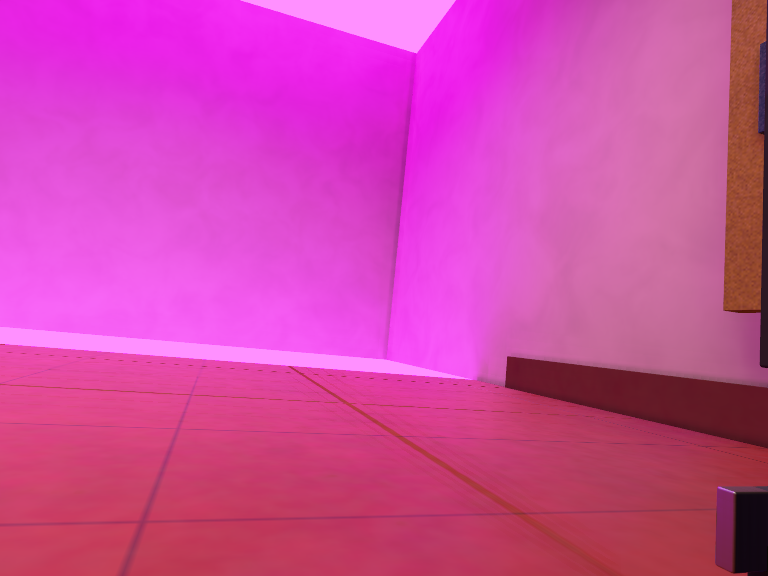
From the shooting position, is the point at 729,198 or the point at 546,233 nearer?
the point at 729,198

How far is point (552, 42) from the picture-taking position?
110.94 inches

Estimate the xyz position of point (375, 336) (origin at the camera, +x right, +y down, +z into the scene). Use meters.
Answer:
(-0.084, 0.482, 4.812)

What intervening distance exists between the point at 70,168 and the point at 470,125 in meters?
3.309

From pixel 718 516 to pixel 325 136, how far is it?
4824 mm

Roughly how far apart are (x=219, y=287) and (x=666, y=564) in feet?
13.939

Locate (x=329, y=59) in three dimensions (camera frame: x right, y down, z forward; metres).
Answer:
(-0.545, -2.285, 4.845)

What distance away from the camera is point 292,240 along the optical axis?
460.9 cm

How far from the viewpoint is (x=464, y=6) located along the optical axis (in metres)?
4.105

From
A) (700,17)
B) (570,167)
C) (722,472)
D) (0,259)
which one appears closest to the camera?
(722,472)

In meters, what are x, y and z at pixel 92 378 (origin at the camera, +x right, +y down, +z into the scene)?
(-0.904, 0.281, 1.502)

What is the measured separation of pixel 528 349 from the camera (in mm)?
2663

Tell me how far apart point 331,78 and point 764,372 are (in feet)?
14.509

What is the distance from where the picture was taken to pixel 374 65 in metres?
4.998

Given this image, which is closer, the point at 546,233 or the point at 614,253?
the point at 614,253

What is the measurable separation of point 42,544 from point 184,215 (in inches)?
166.86

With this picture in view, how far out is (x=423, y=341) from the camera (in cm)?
402.6

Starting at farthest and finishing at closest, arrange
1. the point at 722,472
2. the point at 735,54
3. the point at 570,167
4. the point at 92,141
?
the point at 92,141 > the point at 570,167 > the point at 735,54 > the point at 722,472

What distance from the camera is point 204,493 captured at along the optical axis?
605mm

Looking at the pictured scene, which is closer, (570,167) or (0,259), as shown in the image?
(570,167)

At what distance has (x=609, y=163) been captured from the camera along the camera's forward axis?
2.259m

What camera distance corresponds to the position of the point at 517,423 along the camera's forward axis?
145.2cm

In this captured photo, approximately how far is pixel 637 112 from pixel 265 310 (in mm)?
3375
